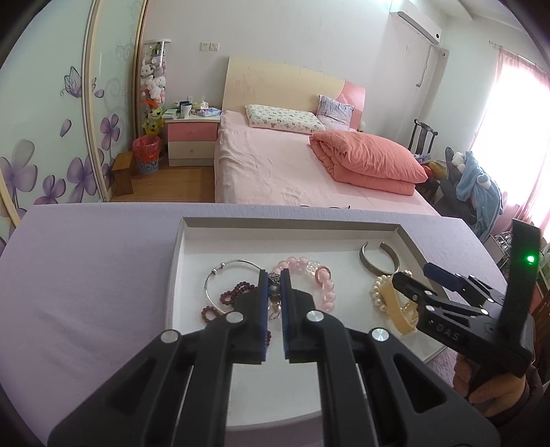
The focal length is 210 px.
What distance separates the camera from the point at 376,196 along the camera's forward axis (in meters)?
1.12

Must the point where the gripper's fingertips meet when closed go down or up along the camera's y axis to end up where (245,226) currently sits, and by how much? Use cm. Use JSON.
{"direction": "up", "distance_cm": 3.2}

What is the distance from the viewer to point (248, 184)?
92.5 centimetres

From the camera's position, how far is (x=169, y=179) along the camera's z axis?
156.1 cm

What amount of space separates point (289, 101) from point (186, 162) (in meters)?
1.13

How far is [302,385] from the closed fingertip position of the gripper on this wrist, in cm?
11.0

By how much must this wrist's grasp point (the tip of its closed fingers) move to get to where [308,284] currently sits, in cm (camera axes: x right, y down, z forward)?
(3.8, 3.3, 9.6)

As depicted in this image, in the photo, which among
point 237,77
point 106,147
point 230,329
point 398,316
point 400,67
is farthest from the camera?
point 400,67

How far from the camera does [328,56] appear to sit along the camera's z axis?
158.8 cm

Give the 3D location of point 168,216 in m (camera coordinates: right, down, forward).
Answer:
(-0.147, -0.011, 0.265)

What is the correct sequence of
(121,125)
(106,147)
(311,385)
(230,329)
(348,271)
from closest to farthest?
(230,329) → (311,385) → (348,271) → (106,147) → (121,125)

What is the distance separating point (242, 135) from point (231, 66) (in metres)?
0.81

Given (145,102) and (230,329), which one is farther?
(145,102)

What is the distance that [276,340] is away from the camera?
17.4cm

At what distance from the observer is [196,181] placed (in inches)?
63.05

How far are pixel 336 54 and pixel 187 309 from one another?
94.86 inches

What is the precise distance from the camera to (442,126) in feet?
6.16

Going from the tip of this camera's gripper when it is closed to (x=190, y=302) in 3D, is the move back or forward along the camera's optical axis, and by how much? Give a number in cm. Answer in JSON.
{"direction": "forward", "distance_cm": 5.2}

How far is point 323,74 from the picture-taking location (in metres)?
1.68

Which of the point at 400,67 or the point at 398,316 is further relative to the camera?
the point at 400,67

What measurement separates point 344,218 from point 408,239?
116 millimetres

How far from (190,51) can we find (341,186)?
176.1 centimetres

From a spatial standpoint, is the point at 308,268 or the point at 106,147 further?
the point at 106,147

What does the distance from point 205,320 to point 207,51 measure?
2094mm

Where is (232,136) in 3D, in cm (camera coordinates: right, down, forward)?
(-28.8, -59.7, 133.1)

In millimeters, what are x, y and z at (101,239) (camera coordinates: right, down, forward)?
(-226, 20, 206)

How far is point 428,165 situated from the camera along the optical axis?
1.76 meters
